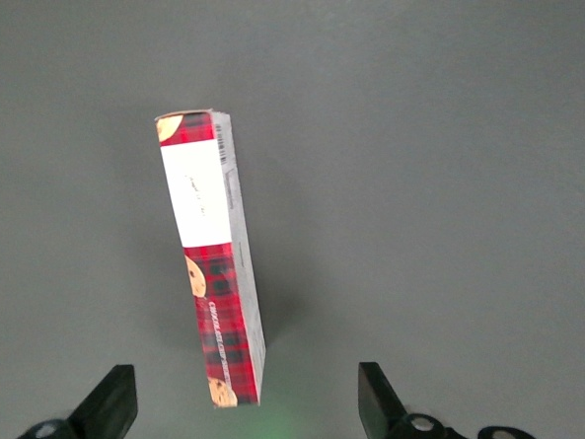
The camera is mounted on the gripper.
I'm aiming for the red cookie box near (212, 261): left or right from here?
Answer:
left
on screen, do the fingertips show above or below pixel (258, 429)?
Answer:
above
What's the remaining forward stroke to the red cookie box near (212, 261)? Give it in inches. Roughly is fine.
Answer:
5 in
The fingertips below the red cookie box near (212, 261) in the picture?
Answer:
yes
